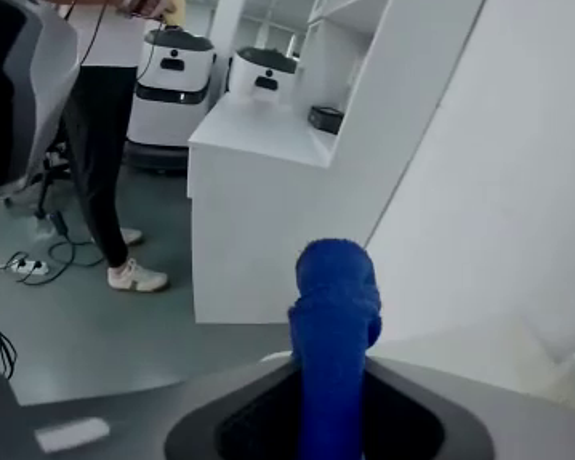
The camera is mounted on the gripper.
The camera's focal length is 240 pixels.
quick q: the surface at <164, 125> under 30 inches from the cam? Write 1 for yes and 0 for no. 0
From where this photo was taken, how far away is the surface at <309, 71>, in inches? 41.4 inches.
Which is farther away in this picture, the surface at <303, 209> or the blue cloth located at <333, 308>? The surface at <303, 209>.
Tell me which of the surface at <281, 210> and the surface at <172, 100> sits nearer to the lens. The surface at <281, 210>.
Can you tell how far the surface at <404, 36> is from the camera, in inches? 17.5 inches.
how far away is the surface at <450, 369> from the camera in this shot
[inches] 8.0 inches.
